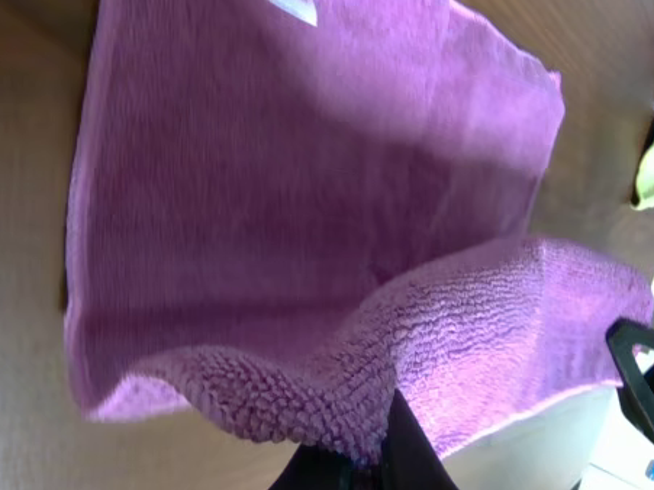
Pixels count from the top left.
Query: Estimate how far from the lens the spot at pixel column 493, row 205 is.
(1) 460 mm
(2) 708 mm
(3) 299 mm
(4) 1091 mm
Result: (3) 299 mm
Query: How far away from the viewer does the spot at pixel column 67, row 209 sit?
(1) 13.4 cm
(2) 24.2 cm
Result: (1) 13.4 cm
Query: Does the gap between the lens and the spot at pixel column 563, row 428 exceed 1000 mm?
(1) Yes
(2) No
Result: (2) No
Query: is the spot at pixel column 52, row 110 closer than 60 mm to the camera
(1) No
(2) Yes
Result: (1) No
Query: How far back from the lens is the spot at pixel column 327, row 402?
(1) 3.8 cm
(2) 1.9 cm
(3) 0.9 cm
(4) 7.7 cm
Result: (4) 7.7 cm
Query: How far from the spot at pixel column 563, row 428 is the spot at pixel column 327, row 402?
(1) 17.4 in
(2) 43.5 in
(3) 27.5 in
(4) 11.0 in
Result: (3) 27.5 in
